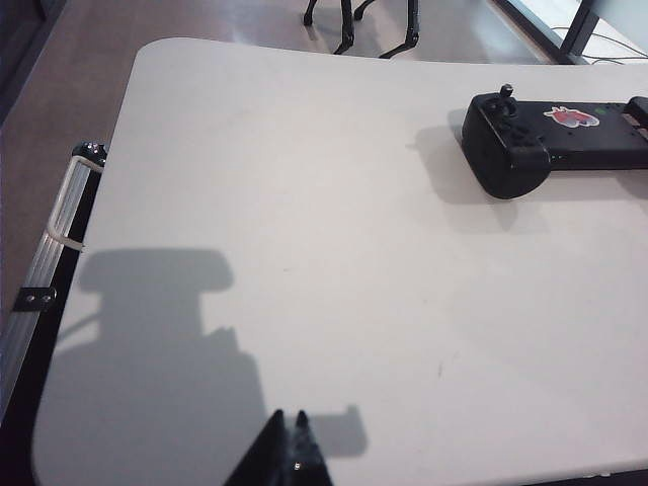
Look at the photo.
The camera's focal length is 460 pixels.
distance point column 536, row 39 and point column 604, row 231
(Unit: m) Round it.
Approximately 2.37 metres.

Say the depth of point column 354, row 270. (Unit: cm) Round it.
It's about 31 centimetres away.

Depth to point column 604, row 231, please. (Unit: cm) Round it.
Close to 36 centimetres.

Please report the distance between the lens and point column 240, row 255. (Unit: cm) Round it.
Roughly 31 centimetres from the viewpoint.

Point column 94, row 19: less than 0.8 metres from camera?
no

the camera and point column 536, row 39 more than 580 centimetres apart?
no

